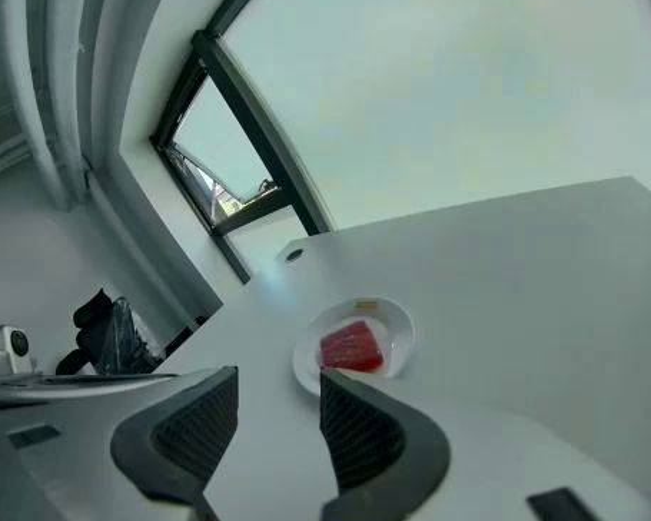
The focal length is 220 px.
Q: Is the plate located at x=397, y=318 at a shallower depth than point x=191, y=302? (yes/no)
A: yes
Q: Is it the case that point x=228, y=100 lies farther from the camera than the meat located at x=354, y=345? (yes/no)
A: yes
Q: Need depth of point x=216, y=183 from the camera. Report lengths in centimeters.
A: roughly 149.0 cm
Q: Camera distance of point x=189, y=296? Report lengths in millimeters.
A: roughly 1920 mm
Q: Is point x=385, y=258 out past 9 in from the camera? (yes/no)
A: yes
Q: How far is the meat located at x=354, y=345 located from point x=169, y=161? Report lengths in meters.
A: roughly 1.698 m
